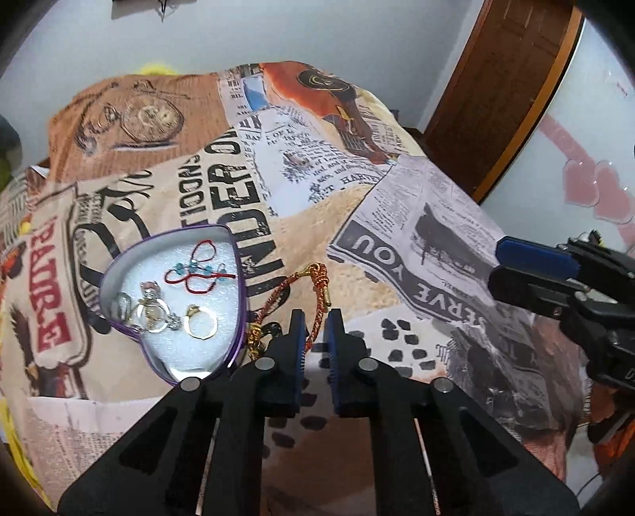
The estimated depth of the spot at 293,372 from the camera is 3.1 in.
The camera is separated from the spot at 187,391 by 2.4 in.
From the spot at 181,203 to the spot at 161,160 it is 8.2 in.
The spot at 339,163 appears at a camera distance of 9.0 in.
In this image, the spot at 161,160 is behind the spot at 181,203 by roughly 4.9 in.
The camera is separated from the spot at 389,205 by 8.2 in.
